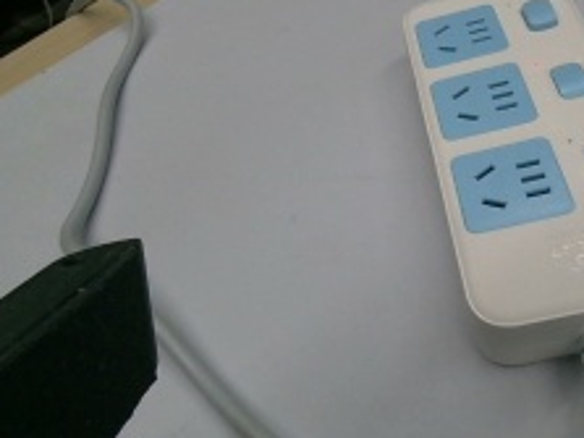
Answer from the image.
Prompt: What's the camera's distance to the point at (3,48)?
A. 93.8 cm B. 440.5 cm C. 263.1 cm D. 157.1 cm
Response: D. 157.1 cm

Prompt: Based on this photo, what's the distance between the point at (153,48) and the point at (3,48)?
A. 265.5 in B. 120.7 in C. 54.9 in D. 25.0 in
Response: C. 54.9 in

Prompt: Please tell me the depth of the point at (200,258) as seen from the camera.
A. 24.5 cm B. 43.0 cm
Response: A. 24.5 cm

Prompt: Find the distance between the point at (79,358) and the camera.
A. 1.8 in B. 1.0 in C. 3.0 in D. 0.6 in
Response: C. 3.0 in

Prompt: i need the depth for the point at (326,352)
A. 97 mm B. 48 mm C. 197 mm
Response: C. 197 mm

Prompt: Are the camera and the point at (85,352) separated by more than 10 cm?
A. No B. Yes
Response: A. No

